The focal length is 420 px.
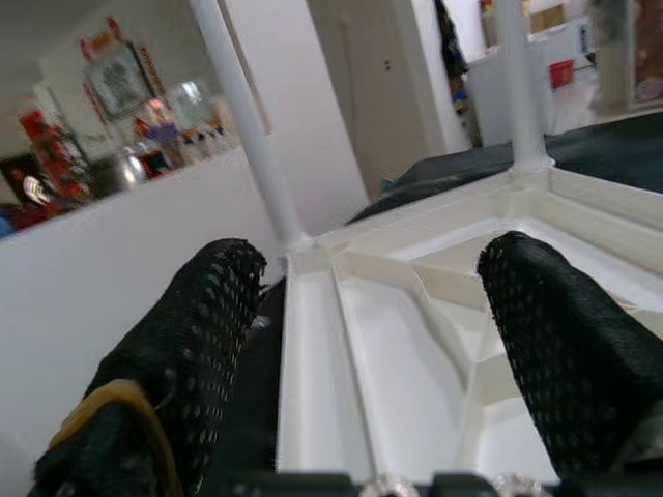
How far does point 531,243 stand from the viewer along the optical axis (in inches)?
3.44

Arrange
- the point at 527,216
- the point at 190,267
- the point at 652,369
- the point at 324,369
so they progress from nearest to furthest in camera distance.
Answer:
the point at 652,369, the point at 190,267, the point at 324,369, the point at 527,216

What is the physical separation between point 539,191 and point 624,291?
198 mm

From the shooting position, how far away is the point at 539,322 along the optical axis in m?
0.074

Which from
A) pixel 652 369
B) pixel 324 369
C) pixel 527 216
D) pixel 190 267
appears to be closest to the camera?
pixel 652 369

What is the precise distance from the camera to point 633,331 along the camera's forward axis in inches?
2.43

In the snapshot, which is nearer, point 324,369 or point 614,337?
point 614,337

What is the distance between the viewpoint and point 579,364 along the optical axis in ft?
0.210

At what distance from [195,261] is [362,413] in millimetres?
187

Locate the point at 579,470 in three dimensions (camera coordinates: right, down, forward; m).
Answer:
(0.038, 0.034, 0.064)

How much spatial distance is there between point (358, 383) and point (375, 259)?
15.9 cm

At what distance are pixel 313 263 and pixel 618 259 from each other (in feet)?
0.917

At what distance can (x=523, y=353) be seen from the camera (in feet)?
0.262

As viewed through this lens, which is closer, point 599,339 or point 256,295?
point 599,339

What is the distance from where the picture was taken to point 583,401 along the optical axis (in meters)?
0.064

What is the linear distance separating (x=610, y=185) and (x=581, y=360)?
1.226ft

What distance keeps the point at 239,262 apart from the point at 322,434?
0.178m

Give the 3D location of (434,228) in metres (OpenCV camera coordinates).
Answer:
(0.109, -0.019, 0.446)

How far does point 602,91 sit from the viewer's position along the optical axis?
834mm

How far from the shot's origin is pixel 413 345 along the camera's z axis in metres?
0.278

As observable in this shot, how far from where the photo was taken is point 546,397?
2.84 inches

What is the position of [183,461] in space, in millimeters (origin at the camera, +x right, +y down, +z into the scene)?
(-23, 33, 64)

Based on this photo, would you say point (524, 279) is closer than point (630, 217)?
Yes
